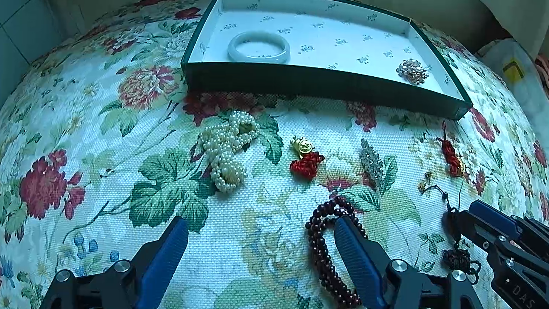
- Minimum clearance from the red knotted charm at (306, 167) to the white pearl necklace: 30 mm
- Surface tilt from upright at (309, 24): 89°
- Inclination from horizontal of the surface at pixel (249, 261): 0°
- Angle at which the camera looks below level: 59°
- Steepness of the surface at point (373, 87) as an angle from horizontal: 85°
